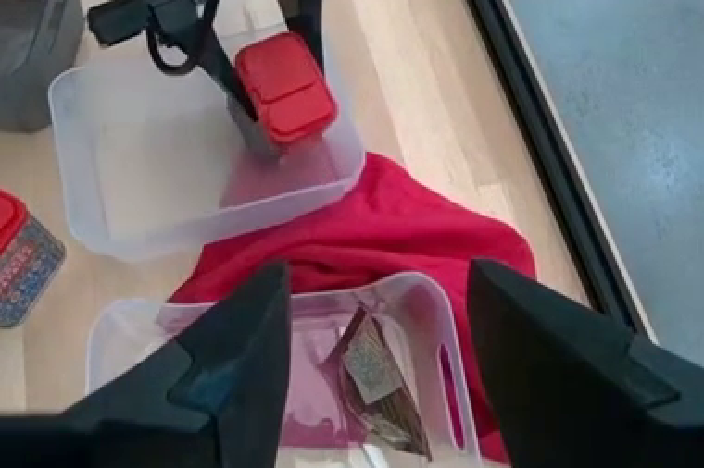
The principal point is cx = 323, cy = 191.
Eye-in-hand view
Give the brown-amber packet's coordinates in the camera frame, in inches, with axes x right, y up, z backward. (1.3, -4.5, -12.8)
